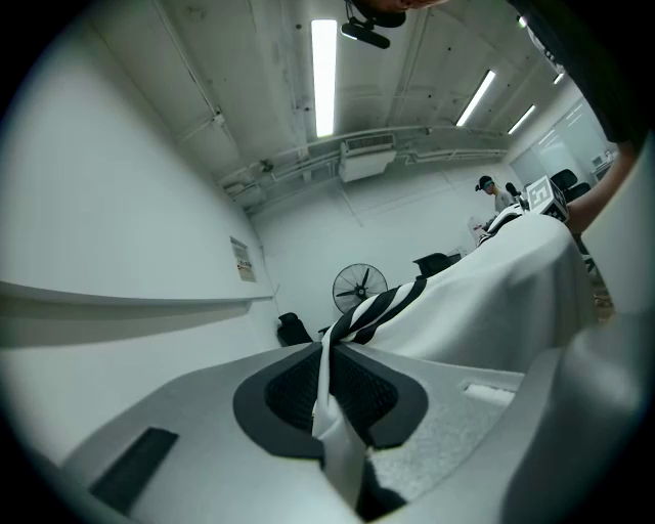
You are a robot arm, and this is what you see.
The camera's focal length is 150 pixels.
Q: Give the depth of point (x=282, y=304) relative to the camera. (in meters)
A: 2.43
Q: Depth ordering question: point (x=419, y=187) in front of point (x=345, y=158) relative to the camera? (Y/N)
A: N
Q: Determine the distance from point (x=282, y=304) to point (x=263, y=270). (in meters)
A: 0.63
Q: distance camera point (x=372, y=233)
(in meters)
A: 2.73
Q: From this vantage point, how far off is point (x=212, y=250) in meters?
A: 1.26
